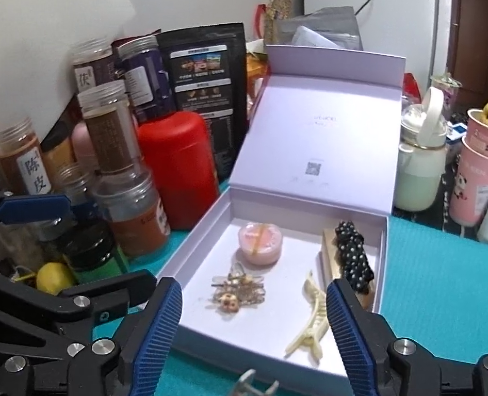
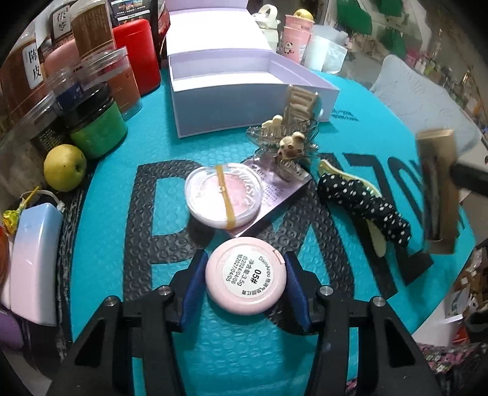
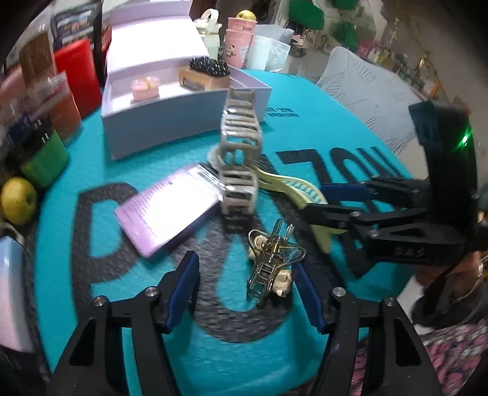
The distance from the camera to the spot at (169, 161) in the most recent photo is 0.19 m.
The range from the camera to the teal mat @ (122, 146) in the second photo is 0.18 m.
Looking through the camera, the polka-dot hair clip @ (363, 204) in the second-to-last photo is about 0.13 m away.
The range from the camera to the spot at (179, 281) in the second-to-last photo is 0.08 m.
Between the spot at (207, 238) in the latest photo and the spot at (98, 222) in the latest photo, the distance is 0.10 m.
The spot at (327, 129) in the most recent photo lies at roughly 0.30 m from the camera.
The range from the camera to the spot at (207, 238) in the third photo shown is 0.15 m.
